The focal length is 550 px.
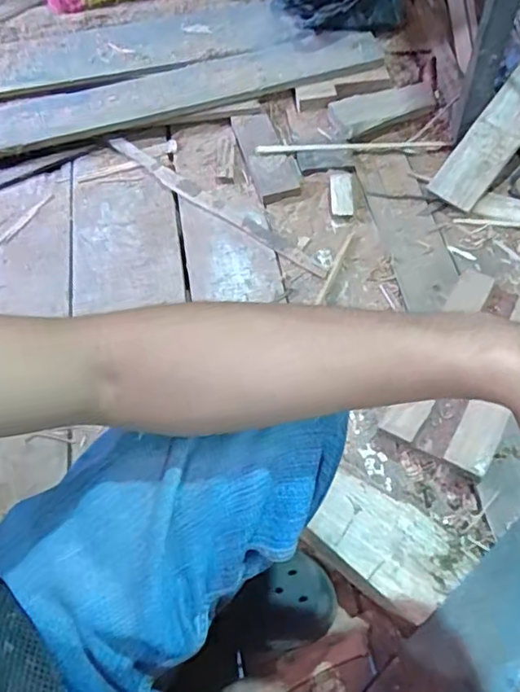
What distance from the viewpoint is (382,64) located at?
1.09 metres

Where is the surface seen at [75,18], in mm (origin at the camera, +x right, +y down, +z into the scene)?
(-406, -721, 1218)

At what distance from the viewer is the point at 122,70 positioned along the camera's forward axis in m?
1.16

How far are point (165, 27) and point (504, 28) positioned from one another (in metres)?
0.66

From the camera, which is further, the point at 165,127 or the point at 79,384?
the point at 165,127

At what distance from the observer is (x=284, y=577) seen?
625 mm

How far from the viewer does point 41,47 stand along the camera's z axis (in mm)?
1218

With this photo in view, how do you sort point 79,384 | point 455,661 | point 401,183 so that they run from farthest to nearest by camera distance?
point 401,183 > point 455,661 > point 79,384

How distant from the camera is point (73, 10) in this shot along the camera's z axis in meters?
1.22

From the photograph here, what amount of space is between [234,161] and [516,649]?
0.86 m

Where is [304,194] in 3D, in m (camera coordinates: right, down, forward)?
(0.080, -0.274, 1.000)

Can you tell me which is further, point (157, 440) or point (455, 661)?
point (455, 661)

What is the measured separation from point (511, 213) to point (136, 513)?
0.85 meters

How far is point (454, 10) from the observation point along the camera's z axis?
121.3 centimetres

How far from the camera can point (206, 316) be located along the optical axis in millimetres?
306

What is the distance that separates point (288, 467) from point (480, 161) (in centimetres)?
79.4

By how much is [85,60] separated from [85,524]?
1.09 metres

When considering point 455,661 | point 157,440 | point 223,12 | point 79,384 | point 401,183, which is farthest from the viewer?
point 223,12

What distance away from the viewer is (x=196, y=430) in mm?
309

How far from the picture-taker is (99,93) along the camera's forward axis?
44.50 inches

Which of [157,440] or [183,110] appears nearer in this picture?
[157,440]

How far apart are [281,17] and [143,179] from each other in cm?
45.4

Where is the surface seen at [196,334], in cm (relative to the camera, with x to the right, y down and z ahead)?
(-3.4, -0.6, 29.9)
